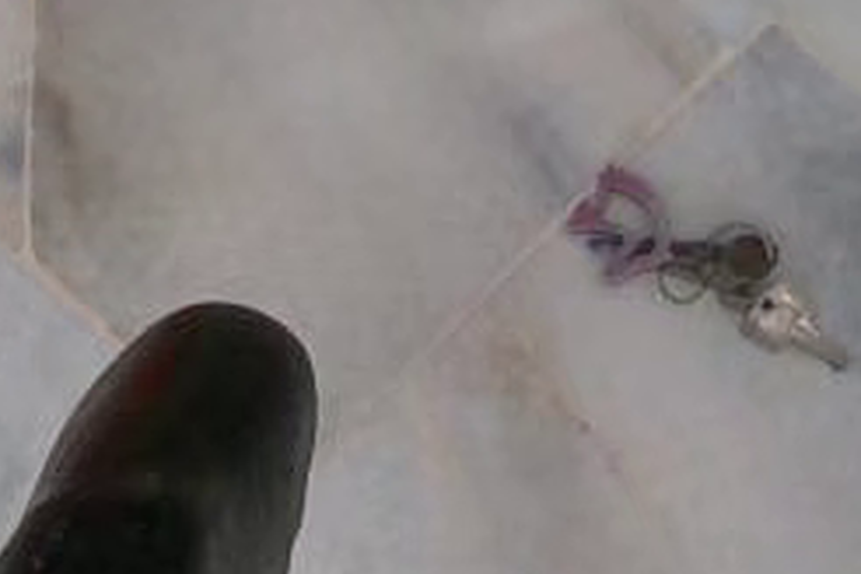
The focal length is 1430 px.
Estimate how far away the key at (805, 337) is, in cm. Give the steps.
Physical size: about 5.4 cm
Edge pixels: (751, 301), (844, 363)
Size in pixels = sqrt((844 - 751)^2 + (363 - 301)^2) = 112 px
Depth = focal length * physical size / size in pixels = 1430 * 5.4 / 112 = 68.9 cm
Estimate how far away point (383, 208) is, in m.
0.702
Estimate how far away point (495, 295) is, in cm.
69.5
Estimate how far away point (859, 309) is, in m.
0.695
